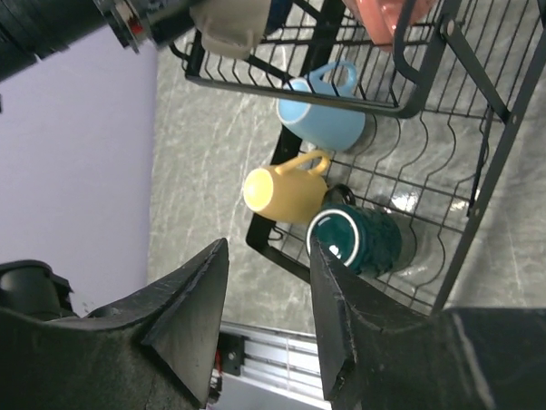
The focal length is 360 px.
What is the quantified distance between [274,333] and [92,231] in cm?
51.3

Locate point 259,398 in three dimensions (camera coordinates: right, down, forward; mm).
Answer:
(-22, 323, 590)

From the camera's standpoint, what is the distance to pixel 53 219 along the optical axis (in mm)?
781

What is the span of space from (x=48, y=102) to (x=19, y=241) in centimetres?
31.4

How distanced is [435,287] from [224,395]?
1.475 ft

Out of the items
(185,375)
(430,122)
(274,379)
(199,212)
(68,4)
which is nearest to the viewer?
(185,375)

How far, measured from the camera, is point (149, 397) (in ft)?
0.222

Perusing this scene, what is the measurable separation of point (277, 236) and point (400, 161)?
230 millimetres

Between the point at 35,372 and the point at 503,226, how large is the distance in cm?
43.4

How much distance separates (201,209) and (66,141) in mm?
360

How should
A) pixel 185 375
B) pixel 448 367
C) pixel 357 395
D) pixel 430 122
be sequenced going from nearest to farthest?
pixel 448 367 → pixel 357 395 → pixel 185 375 → pixel 430 122

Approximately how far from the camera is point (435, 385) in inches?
1.39

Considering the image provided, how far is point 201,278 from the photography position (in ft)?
0.332

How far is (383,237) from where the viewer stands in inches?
15.62

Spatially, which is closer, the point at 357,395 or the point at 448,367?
the point at 448,367

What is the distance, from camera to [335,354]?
7.7 cm

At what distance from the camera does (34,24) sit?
22.2 cm

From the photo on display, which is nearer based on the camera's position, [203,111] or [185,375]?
[185,375]

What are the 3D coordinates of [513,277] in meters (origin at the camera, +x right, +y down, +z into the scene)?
(0.253, 0.076, 0.365)

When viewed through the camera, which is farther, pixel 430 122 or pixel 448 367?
pixel 430 122

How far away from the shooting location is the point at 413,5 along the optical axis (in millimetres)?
193

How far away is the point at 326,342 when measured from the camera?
3.69 inches

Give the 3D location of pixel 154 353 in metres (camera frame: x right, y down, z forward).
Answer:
(-0.022, 0.027, 0.066)
